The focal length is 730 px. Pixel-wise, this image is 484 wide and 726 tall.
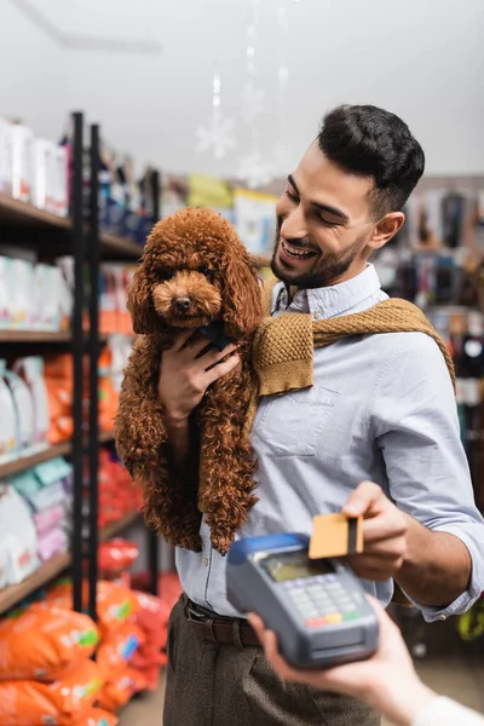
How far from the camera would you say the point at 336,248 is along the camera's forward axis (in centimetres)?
111

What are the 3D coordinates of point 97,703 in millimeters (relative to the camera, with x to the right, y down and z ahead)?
(-512, 1205, 2580)

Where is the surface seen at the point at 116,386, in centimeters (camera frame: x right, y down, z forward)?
(-53, 10, 308)

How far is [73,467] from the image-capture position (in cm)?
261

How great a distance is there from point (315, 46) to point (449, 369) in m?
2.38

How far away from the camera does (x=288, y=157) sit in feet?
11.5

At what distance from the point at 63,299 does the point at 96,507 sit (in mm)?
760

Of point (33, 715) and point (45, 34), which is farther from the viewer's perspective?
point (45, 34)

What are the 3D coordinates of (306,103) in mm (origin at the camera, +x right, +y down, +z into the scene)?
(286, -1147, 3221)

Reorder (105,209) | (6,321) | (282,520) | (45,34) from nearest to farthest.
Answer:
(282,520) → (6,321) → (105,209) → (45,34)

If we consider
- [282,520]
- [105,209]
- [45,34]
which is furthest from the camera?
[45,34]

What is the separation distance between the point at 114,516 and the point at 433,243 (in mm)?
1938

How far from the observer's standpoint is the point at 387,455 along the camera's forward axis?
3.42ft

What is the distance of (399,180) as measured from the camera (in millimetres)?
1125

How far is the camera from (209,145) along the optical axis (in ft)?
12.2

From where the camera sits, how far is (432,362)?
105 cm

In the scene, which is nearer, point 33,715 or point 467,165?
point 33,715

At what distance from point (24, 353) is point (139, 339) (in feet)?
5.32

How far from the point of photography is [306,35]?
312 centimetres

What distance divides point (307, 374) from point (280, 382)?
5 centimetres

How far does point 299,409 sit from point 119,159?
2.27 m

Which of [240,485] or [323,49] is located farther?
[323,49]

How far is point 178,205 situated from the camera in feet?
12.1
